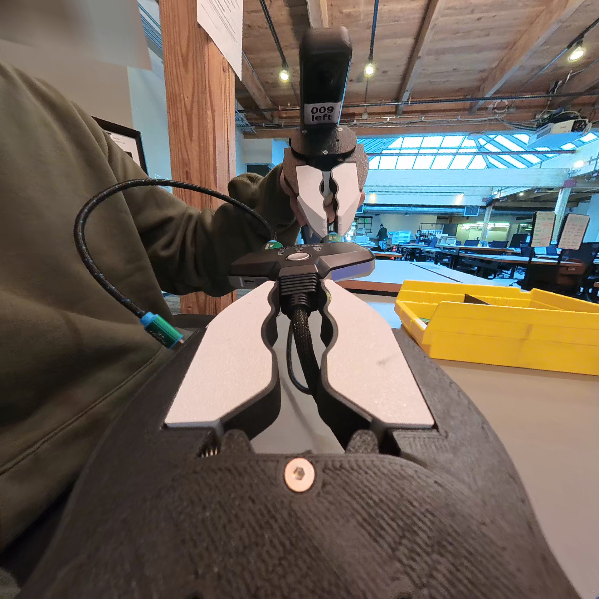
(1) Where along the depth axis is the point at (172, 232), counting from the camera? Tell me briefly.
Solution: 37.2 cm from the camera.
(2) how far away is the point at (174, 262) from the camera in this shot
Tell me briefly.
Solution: Around 37.5 cm.
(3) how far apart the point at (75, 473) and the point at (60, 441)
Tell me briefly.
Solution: Roughly 3.0 cm in a straight line.
